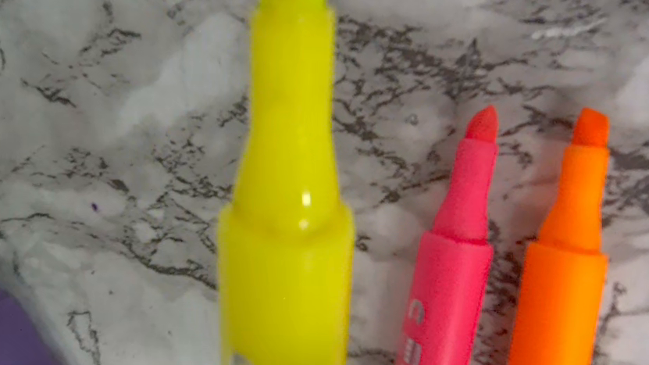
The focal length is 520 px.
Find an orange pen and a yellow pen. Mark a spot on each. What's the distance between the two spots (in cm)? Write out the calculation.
Orange pen: at (563, 280), depth: about 10.3 cm
Yellow pen: at (277, 284), depth: about 5.5 cm
Offset across the image: about 5.7 cm
Depth offset = 10.3 - 5.5 = 4.8 cm
Total distance = sqrt(offset across the image^2 + depth offset^2) = sqrt(5.7^2 + 4.8^2) = 7.5 cm
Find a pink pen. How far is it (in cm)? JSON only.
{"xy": [454, 258], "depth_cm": 10.8}
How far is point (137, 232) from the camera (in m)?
0.137
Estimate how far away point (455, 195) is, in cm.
11.0
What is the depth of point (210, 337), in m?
0.136
